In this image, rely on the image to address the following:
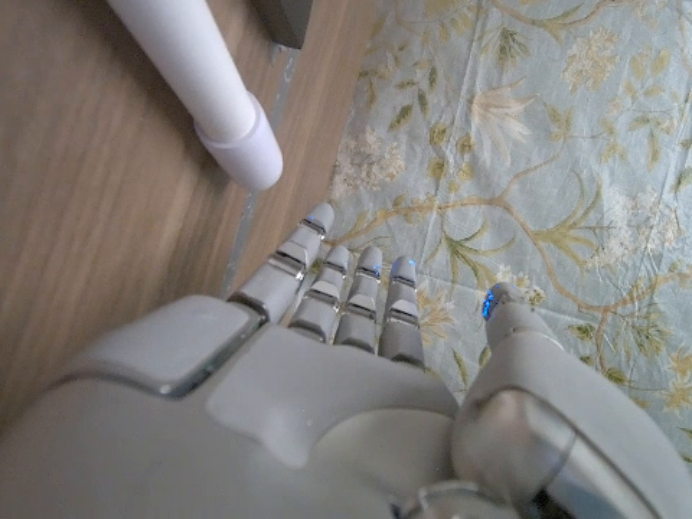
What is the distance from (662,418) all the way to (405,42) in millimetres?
694

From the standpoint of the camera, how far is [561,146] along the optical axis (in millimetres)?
454

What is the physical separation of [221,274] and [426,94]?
415 mm

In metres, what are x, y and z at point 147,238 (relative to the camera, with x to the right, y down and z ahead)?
(-0.095, -0.009, 0.168)

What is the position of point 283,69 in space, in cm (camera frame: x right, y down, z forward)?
(-4.6, -13.4, 25.8)

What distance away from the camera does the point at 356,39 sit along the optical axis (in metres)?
0.459

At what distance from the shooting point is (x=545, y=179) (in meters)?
0.459

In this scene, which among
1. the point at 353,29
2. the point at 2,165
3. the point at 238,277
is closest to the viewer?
the point at 2,165

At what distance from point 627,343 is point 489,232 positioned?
0.896ft

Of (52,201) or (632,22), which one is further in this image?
(632,22)

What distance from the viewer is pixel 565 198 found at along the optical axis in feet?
1.493

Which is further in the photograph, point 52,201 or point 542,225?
point 542,225

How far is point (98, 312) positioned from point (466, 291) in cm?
44.7

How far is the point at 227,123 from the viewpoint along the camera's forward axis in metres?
0.156

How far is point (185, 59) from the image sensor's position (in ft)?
0.404

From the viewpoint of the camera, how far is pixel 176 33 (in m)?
0.115

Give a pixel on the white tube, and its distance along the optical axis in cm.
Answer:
(225, 107), 14.9 cm

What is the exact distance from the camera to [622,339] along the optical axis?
0.454 m
